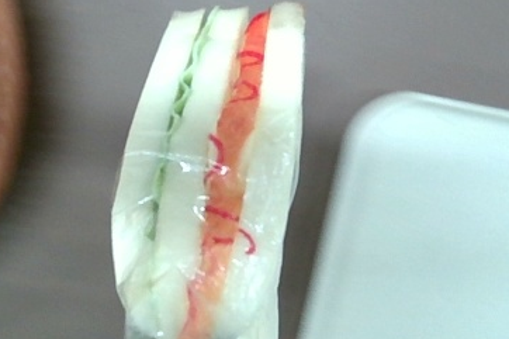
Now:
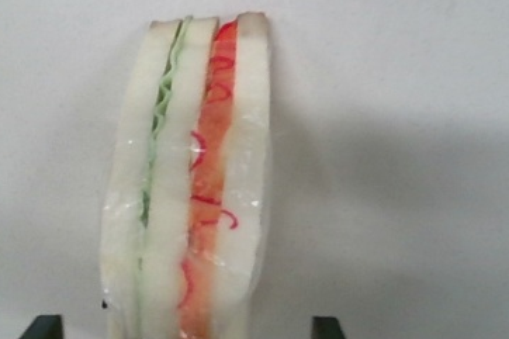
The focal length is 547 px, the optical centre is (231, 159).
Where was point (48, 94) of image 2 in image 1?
[453, 229]
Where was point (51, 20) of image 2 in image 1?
[467, 179]
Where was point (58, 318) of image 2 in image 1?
on the gripper
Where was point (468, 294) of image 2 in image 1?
out of view
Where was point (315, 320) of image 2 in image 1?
on the gripper
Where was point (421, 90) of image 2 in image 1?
out of view
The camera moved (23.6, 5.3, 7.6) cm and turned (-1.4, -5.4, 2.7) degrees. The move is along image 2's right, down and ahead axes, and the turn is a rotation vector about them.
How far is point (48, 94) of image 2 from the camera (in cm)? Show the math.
Match in image 1: (453, 229)
Lens distortion: small
With the camera's turn undone = (453, 229) rotated by (1.4, 5.4, -2.7) degrees = (518, 206)
Shift in x = 518 - 48 = 470 px
Pixels from centre = 518 - 231 = 287 px
Depth = (focal length * move right - pixels from centre * move ahead) / shift = (547 * 23.6 - 287 * 7.6) / 470 = (12909.2 - 2181.2) / 470 = 10728 / 470 = 22.8 cm
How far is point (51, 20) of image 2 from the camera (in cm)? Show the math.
Match in image 1: (467, 179)
Lens distortion: small
With the camera's turn undone = (467, 179) rotated by (1.4, 5.4, -2.7) degrees = (531, 153)
Shift in x = 531 - 51 = 480 px
Pixels from centre = 531 - 231 = 300 px
Depth = (focal length * move right - pixels from centre * move ahead) / shift = (547 * 23.6 - 300 * 7.6) / 480 = (12909.2 - 2280) / 480 = 10629.2 / 480 = 22.1 cm
